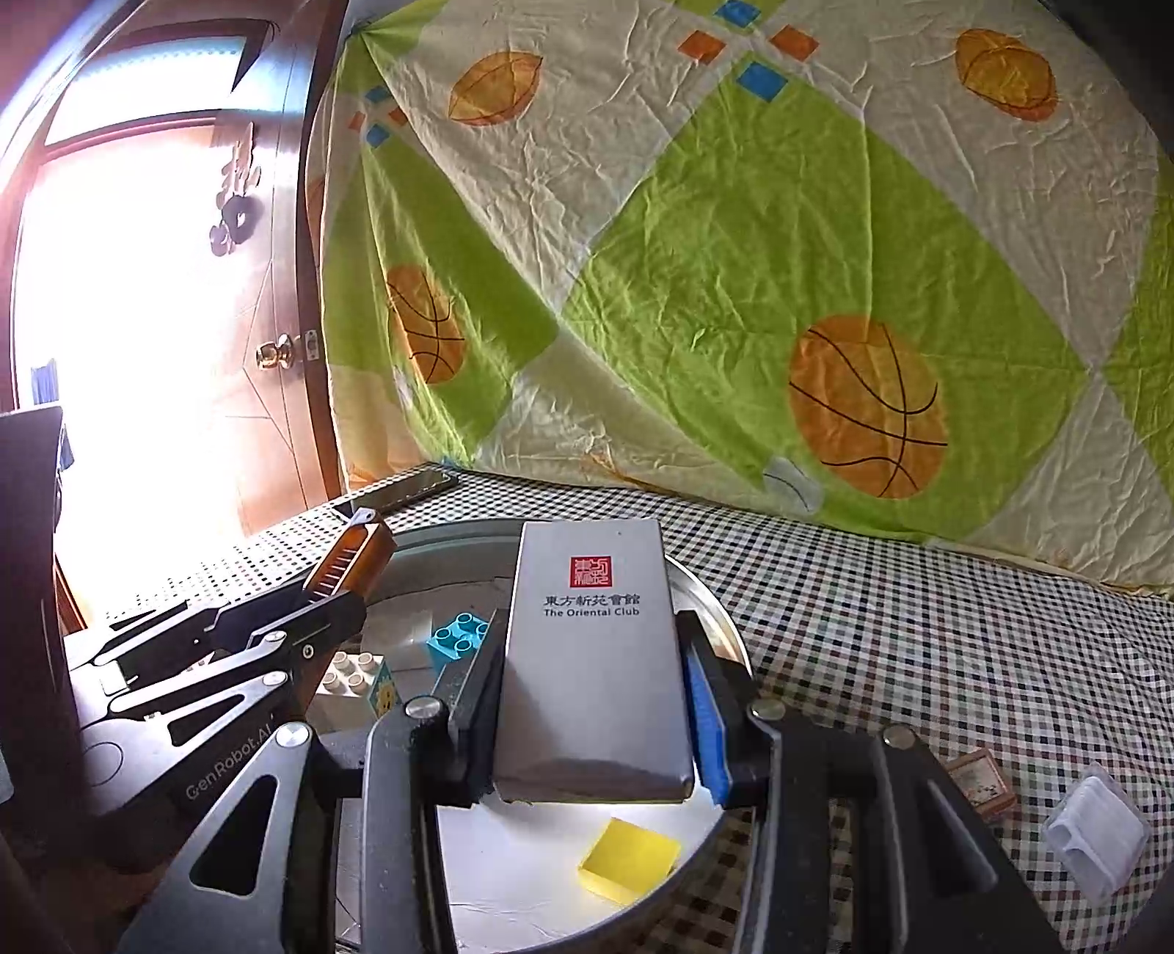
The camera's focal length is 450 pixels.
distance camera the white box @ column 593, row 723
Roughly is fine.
It's about 9cm away.

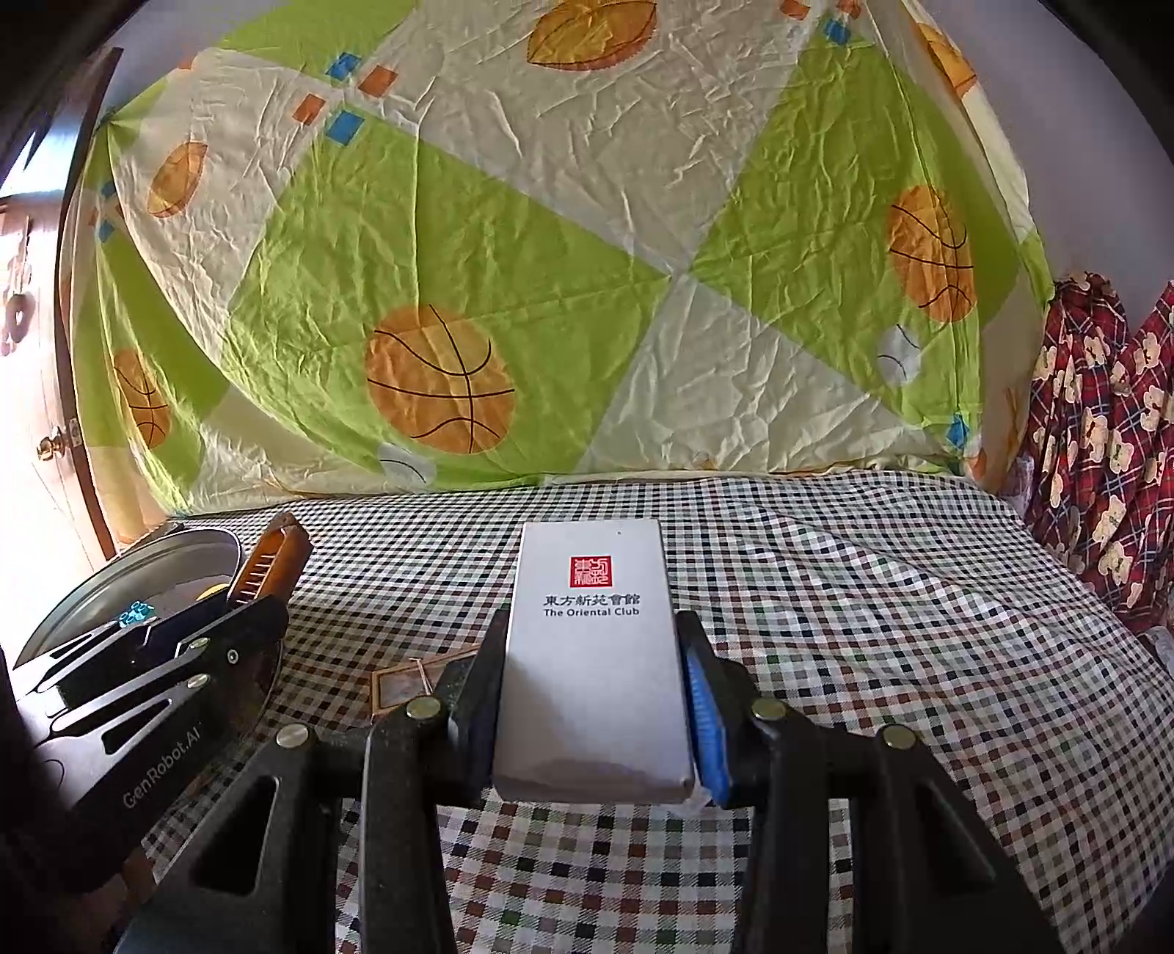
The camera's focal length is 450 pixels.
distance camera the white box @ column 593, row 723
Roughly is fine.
It's about 9cm away.

